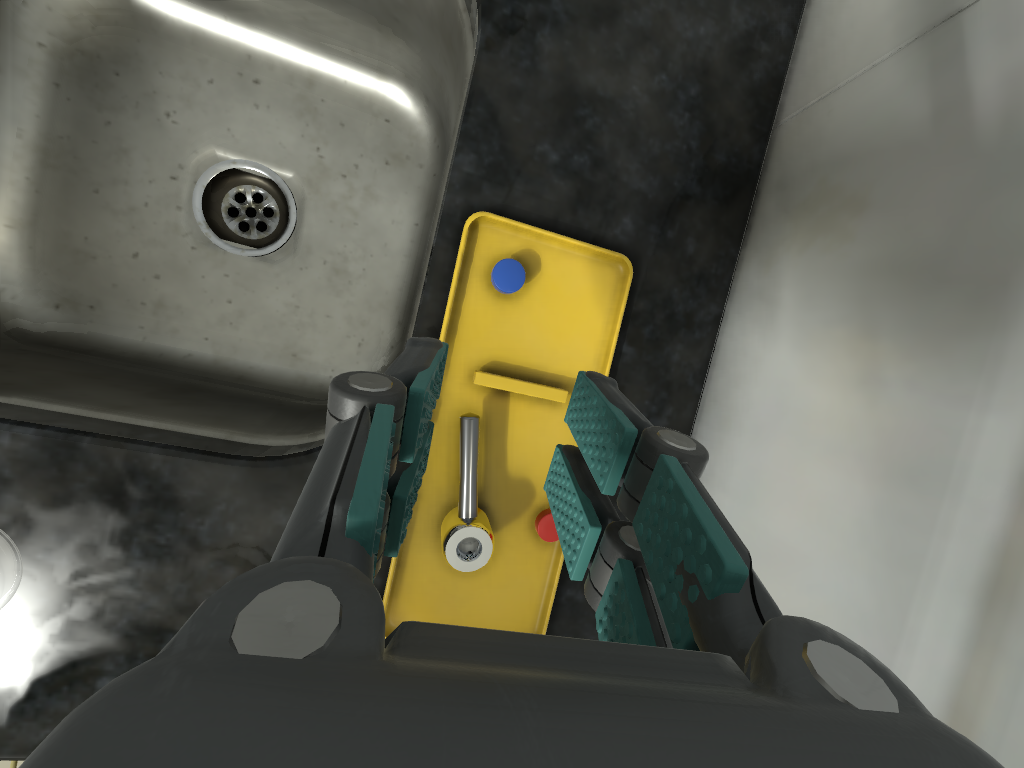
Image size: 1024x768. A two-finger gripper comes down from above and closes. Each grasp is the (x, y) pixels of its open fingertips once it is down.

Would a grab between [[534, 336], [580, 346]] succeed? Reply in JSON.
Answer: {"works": false, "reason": "misses"}

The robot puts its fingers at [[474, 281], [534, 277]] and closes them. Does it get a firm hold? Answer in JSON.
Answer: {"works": true}

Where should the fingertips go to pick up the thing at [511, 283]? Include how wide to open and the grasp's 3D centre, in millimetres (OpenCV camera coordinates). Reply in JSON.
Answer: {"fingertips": [[483, 252], [526, 305]], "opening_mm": 41, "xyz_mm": [-4, -64, 241]}

